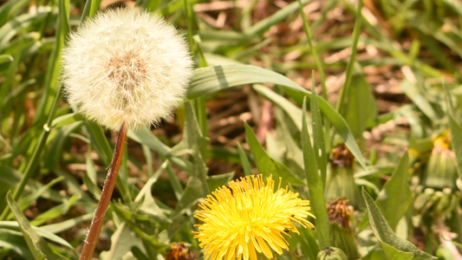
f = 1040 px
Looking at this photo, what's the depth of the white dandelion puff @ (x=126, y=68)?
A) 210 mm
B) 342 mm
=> B)
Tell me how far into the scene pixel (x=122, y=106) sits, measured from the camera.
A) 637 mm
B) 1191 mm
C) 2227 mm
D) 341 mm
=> D)
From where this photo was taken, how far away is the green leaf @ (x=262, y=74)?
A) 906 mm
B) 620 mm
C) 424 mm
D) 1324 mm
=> C)
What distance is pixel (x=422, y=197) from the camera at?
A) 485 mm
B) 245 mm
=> A)
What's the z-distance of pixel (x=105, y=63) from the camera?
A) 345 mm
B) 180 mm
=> A)
